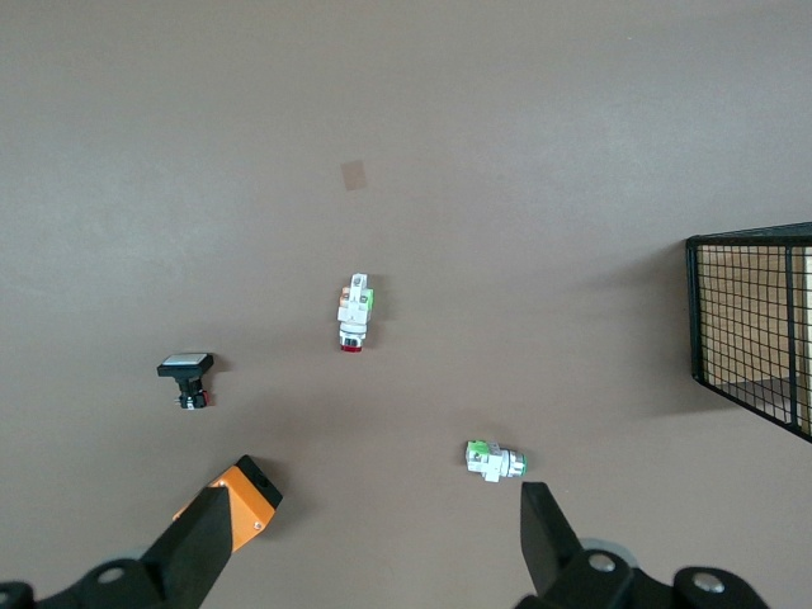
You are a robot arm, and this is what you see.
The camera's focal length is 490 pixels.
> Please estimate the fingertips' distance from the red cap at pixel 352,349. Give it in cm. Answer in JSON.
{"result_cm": 36.2}
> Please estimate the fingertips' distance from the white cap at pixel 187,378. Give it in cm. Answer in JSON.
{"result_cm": 43.6}
